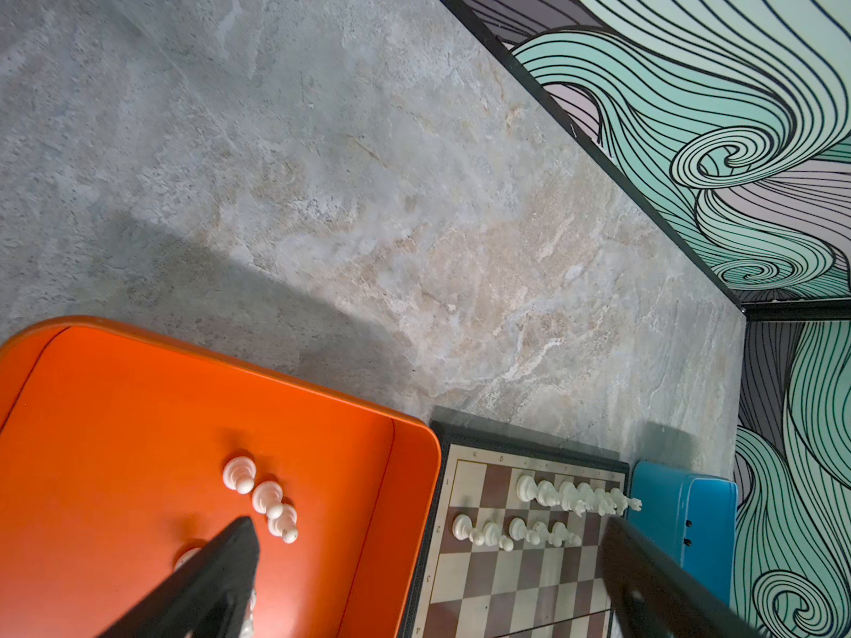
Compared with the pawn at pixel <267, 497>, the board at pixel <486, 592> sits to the right in the photo.
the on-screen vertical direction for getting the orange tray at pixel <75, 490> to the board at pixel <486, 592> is down
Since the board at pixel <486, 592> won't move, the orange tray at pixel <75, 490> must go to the right in the image to meet it.
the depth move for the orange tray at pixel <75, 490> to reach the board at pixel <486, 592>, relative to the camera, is farther
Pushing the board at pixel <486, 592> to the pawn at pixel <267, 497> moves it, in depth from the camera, closer
